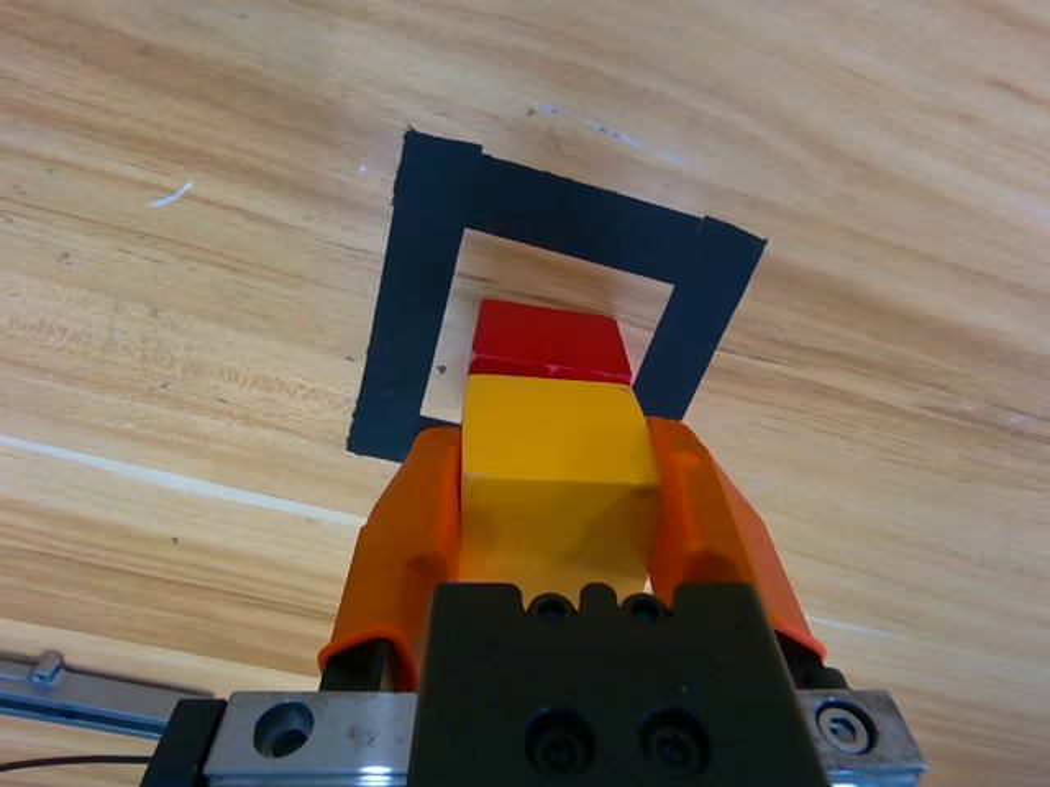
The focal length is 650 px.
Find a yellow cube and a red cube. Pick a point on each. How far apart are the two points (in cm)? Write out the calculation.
Yellow cube: pixel (556, 476), depth ≈ 12.2 cm
Red cube: pixel (550, 343), depth ≈ 16.3 cm
Offset across the image ≈ 2.9 cm
Depth offset = 16.3 − 12.2 = 4.1 cm
Total distance = √(offset across the image² + depth offset²) = √(2.9² + 4.1²) = 5.0 cm
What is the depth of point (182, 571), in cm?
24.1
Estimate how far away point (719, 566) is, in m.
0.101
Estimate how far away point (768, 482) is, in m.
0.221
